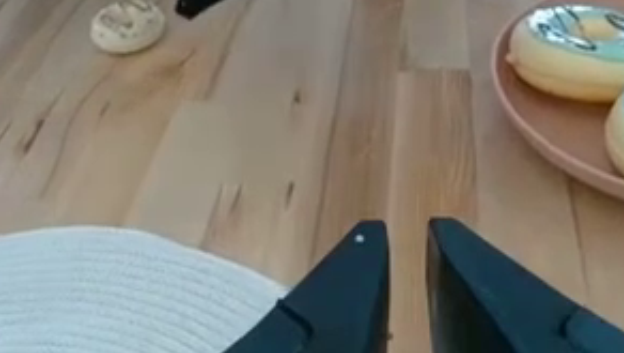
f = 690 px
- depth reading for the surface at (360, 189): 35cm
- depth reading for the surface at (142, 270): 32cm
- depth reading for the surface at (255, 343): 7cm
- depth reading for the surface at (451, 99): 39cm
